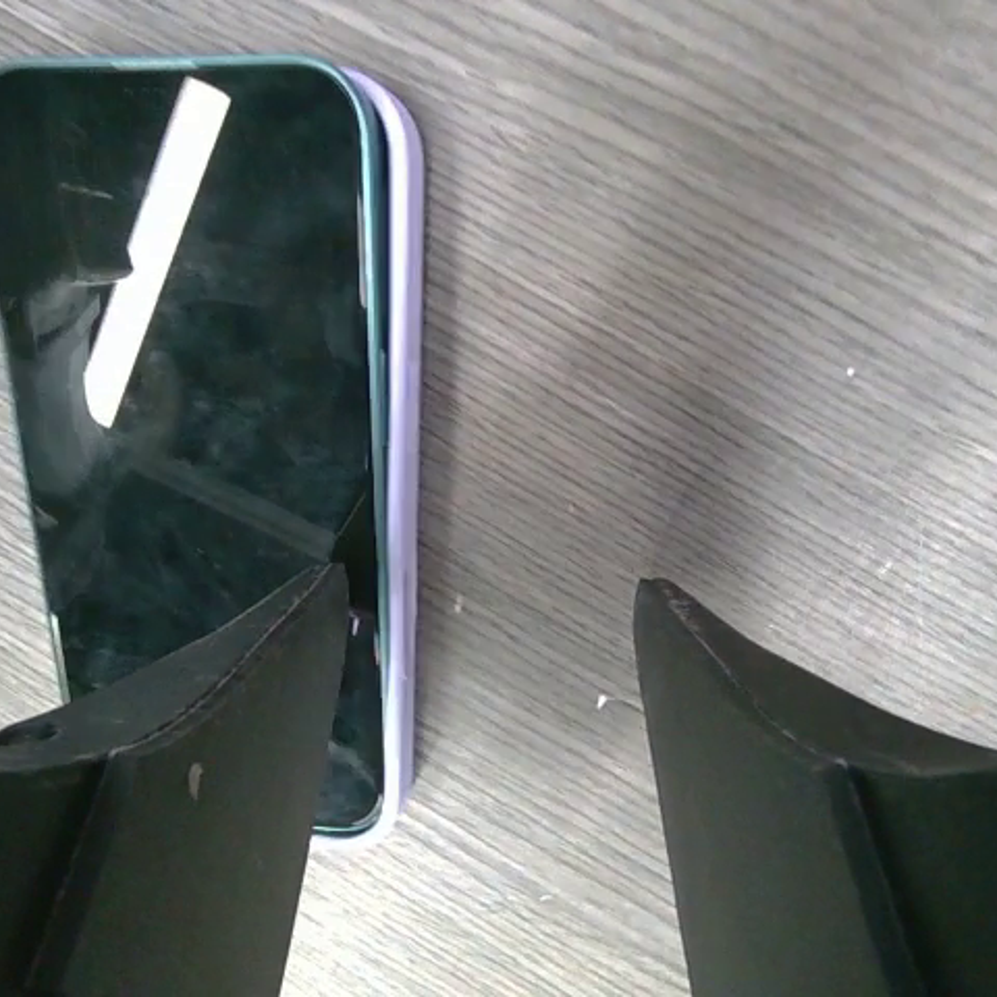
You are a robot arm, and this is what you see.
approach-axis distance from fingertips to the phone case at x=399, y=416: 2.3 cm
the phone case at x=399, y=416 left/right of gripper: Left
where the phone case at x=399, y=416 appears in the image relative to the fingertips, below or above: Above
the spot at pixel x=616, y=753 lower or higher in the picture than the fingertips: Lower
